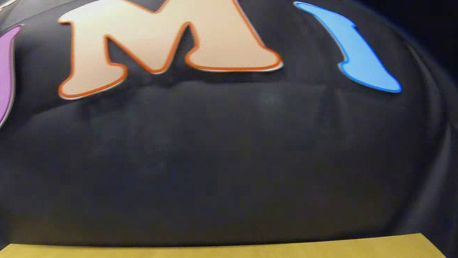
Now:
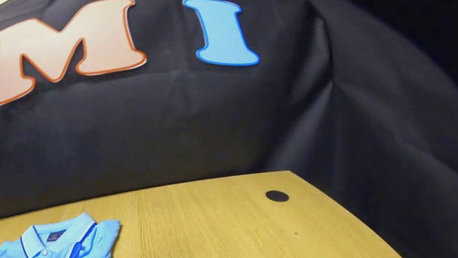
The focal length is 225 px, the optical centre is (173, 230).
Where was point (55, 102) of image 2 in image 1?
[154, 103]
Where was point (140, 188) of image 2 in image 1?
[261, 240]
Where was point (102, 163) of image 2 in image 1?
[219, 201]
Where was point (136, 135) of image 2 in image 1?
[271, 167]
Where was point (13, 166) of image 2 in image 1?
[89, 186]
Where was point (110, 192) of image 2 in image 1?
[221, 241]
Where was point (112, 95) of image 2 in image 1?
[241, 105]
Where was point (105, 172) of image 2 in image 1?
[219, 214]
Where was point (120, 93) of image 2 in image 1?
[252, 104]
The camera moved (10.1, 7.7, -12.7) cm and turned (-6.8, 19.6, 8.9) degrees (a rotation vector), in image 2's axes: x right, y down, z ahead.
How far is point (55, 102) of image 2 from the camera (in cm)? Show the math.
In image 1: (154, 103)
Lens distortion: too large to triangulate
Depth by eye ~ 35.9 cm
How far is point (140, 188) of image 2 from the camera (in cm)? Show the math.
In image 1: (261, 240)
Lens distortion: too large to triangulate
Depth by eye ~ 54.2 cm
